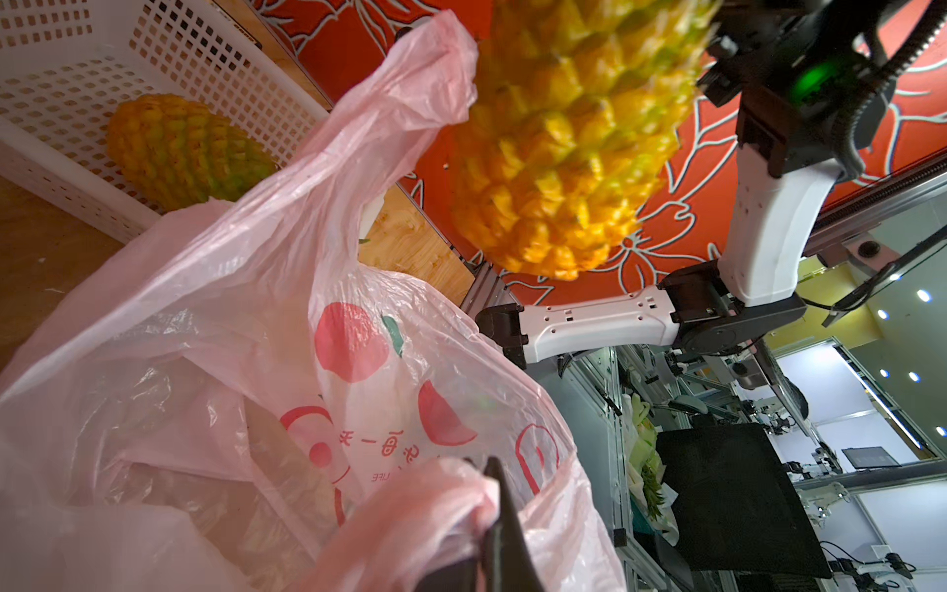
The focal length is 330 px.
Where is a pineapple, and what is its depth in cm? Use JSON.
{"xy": [587, 68], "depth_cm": 10.7}
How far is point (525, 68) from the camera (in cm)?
11.2
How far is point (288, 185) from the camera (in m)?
0.11
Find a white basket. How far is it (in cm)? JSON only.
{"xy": [87, 54], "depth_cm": 34.9}
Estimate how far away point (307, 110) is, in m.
0.46
